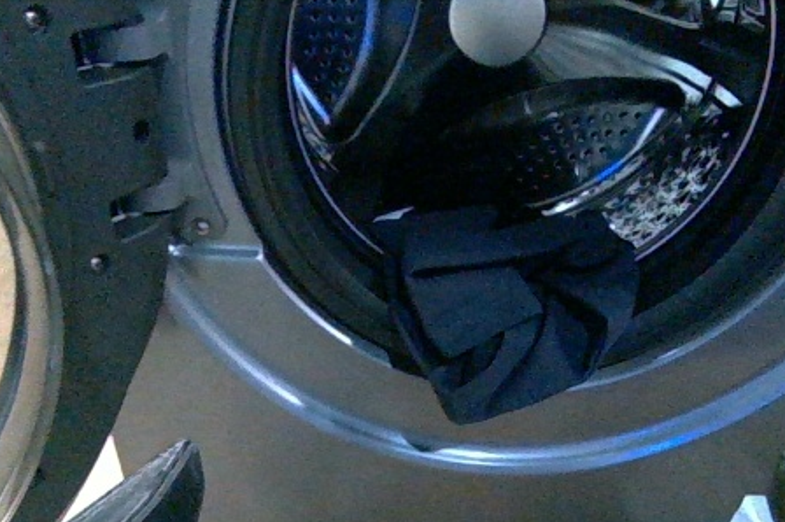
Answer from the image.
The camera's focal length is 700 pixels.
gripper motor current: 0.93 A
Where is the clothes at (507, 317) left-right relative to the gripper fingers, and how far, in centimeters?
5 centimetres right
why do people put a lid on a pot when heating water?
It keeps heat in so the water boils faster.
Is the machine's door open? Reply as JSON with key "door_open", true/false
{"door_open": true}
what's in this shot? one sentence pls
A dark piece of fabric hangs over the rim of a front-loading washer or dryer drum, with the round door swung to the left.
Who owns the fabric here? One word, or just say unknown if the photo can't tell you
Unknown
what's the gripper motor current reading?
0.93 A
Along the approach direction, how far is the clothes at (507, 317) past the fingertips, in centimeters?
approximately 34 centimetres
